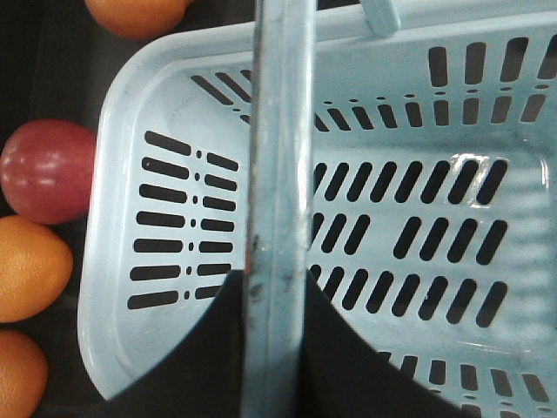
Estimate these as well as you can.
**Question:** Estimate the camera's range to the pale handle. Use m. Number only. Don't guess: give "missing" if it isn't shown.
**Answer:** 0.085

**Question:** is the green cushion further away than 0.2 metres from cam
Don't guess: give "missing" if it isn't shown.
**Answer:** missing

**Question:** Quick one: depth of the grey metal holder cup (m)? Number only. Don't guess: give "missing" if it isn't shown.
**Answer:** missing

